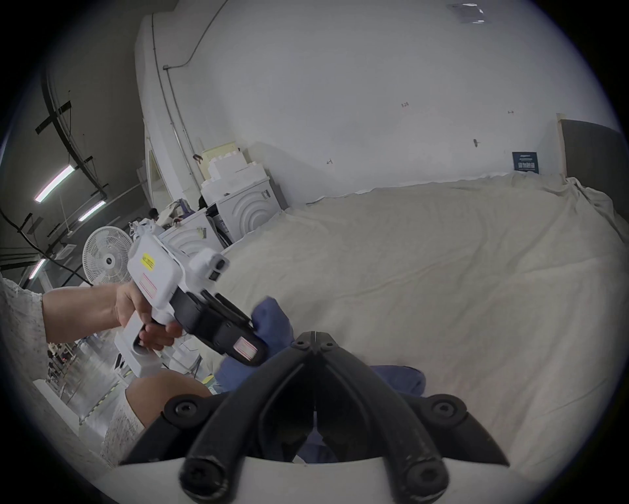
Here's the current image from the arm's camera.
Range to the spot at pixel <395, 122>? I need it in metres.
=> About 0.830 m.
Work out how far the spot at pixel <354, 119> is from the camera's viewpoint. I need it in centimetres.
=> 95.6 cm, roughly.
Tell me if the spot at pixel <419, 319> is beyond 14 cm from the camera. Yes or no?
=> Yes.
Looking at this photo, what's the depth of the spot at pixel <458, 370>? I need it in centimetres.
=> Maybe 15.8 cm.
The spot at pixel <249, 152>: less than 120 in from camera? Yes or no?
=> Yes.
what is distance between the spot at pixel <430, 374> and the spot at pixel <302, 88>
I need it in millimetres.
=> Around 1563 mm.
